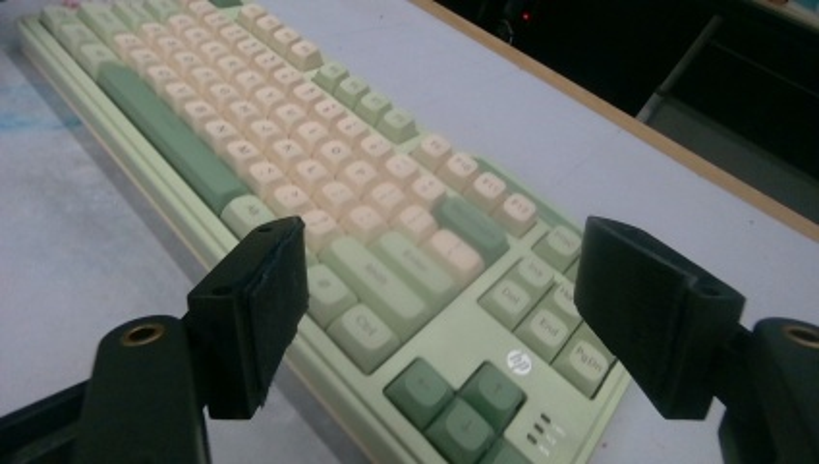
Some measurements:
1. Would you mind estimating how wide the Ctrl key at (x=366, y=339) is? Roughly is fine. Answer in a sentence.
The breadth of the Ctrl key at (x=366, y=339) is about 22mm.
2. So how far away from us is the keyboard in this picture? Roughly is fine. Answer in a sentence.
From the lens, the keyboard is about 161mm away.
